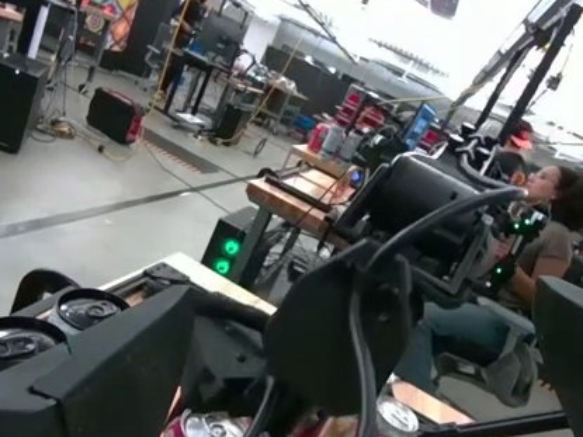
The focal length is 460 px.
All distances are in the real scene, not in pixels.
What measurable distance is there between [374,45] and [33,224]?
4009mm

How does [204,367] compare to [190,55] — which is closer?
[204,367]

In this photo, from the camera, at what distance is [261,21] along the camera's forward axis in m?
5.375

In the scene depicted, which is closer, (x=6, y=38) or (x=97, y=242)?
(x=97, y=242)

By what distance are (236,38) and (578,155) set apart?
387.6cm

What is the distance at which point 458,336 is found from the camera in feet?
6.099

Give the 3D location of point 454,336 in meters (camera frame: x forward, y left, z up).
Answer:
(1.866, -0.681, -0.493)

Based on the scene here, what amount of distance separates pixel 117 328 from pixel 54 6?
4.651 meters

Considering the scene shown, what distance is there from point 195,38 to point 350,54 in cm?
178.8

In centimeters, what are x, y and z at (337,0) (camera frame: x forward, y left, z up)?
(510.5, -52.2, 244.0)

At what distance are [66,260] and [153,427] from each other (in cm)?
251.0

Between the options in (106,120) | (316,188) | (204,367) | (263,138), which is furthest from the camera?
(263,138)

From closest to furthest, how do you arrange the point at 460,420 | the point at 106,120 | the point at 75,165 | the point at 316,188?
the point at 460,420
the point at 316,188
the point at 75,165
the point at 106,120

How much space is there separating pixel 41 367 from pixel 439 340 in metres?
2.014

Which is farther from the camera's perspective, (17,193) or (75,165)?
(75,165)

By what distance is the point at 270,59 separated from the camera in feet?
17.906

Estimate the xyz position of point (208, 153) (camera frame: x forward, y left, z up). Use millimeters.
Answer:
(5234, 940, 736)

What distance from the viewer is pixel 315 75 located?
536.8cm

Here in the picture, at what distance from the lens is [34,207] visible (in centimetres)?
270.0

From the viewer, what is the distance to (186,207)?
3.673 m

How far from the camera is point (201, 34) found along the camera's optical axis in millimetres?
5291

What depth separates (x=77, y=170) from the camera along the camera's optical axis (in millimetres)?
3441

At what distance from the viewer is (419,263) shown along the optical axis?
254 millimetres
